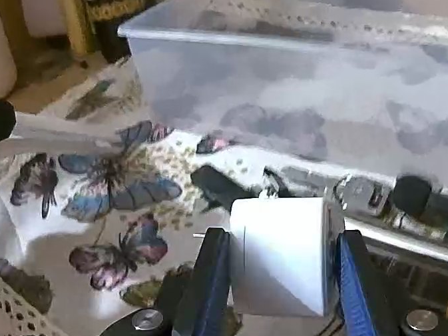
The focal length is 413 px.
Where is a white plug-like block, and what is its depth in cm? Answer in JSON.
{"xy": [284, 258], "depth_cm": 11.0}
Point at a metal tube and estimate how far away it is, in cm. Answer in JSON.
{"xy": [414, 244], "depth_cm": 17.3}
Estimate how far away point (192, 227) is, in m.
0.202
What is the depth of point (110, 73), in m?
0.350
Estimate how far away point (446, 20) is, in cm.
31.2
